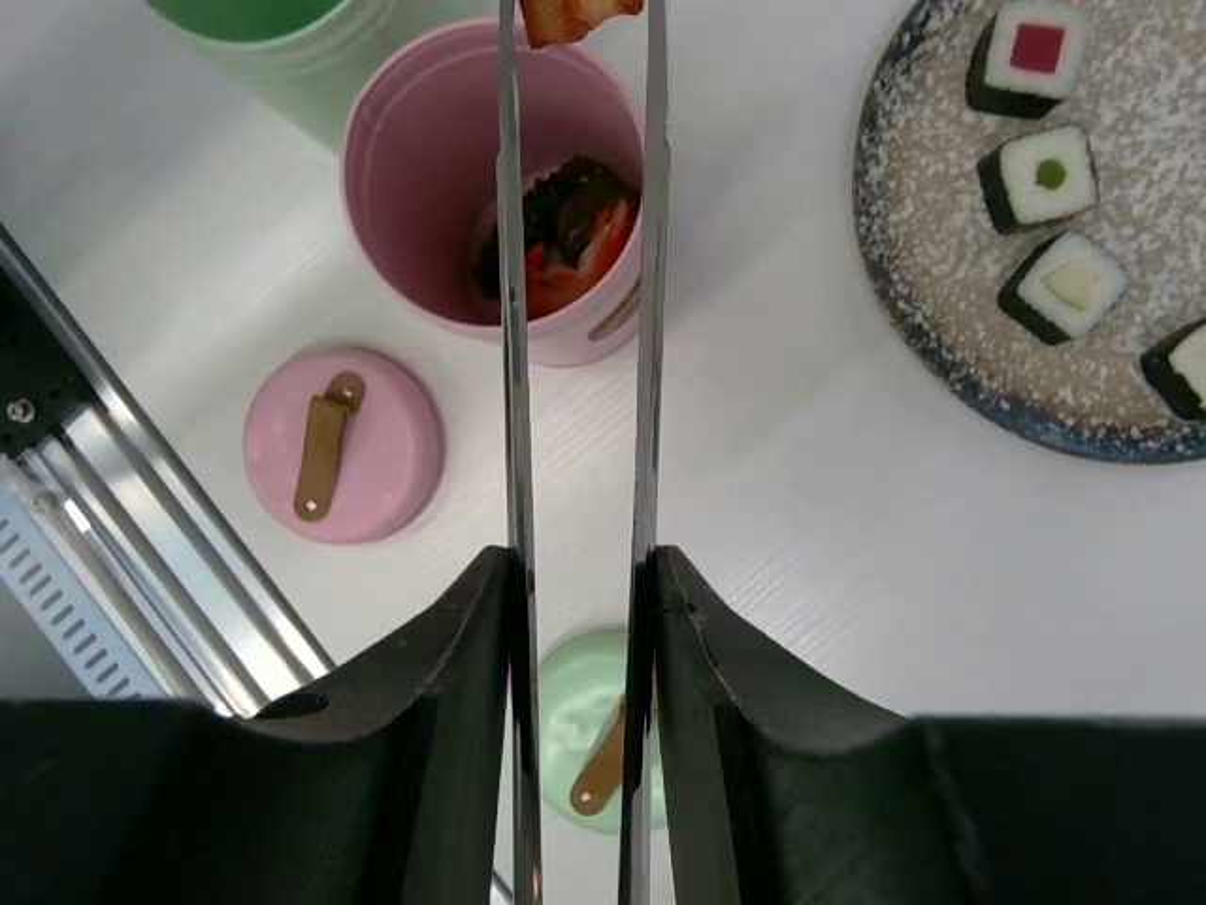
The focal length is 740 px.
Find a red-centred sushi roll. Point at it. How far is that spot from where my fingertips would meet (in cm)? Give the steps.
Where the fingertips would meet: pixel (584, 559), depth: about 14.9 cm
Red-centred sushi roll: pixel (1027, 61), depth: about 33.5 cm
Forward = object depth - fingertip depth = 33.5 - 14.9 = 18.6 cm
Right of the fingertips: about 19.9 cm
Down from the fingertips: about -20.3 cm
Distance = sqrt(forward^2 + right^2 + down^2) = sqrt(18.6^2 + 19.9^2 + (-20.3)^2) = 34.0 cm
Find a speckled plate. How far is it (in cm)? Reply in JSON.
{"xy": [1078, 396], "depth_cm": 36.3}
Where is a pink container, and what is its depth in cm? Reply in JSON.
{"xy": [421, 149], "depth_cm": 29.2}
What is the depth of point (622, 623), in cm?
40.0
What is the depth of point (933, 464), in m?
0.378
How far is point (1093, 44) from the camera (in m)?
0.354
